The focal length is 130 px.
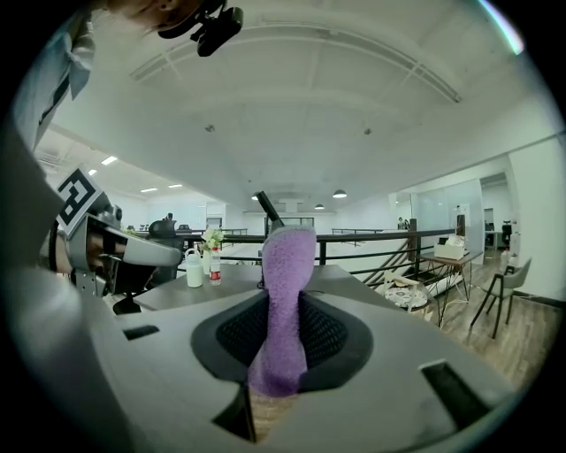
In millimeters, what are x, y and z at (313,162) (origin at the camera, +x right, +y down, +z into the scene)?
(907, -1983, 4051)

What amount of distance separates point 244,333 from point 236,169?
4.84 metres

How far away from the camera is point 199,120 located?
2115 mm

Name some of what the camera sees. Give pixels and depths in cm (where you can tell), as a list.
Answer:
- lamp (266,210): 61.2 cm
- cloth (285,293)

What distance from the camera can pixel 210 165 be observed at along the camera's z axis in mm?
3242

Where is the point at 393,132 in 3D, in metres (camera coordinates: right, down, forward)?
(2.704, -2.293, 2.395)

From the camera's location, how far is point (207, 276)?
802 millimetres

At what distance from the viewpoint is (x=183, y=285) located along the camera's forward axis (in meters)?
0.62

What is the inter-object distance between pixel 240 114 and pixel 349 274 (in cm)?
330.7

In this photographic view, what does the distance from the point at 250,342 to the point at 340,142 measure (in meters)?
4.06

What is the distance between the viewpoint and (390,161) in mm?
2913

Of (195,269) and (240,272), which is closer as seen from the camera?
(195,269)

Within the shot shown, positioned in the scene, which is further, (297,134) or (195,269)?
(297,134)

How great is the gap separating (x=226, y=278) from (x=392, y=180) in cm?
431.8

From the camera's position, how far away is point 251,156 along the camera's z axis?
144.08 inches

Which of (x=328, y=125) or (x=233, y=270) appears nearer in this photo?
(x=233, y=270)

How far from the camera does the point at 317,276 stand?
885 mm

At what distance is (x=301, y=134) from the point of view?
2953 millimetres
